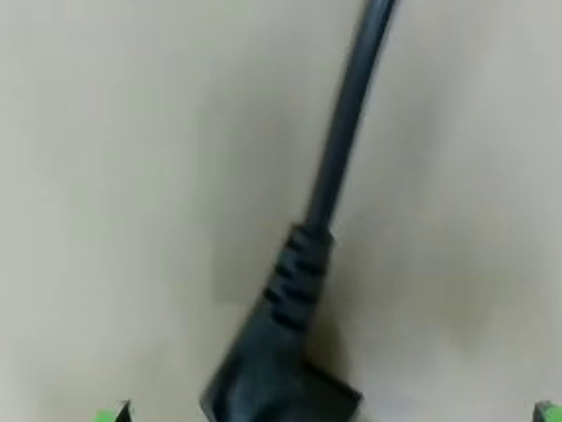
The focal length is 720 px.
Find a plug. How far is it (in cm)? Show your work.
Position in the image: (281, 413)
Endpoints: (202, 407), (330, 375)
Size in the image = √((330 - 202)² + (407 - 375)²) = 132 px
True size ≈ 3.2 cm
Depth = focal length · true size / size in the image = 720 · 3.2 / 132 = 17.5 cm
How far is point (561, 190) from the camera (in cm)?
18.5
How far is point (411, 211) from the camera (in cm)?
18.4
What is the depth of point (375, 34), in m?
0.165
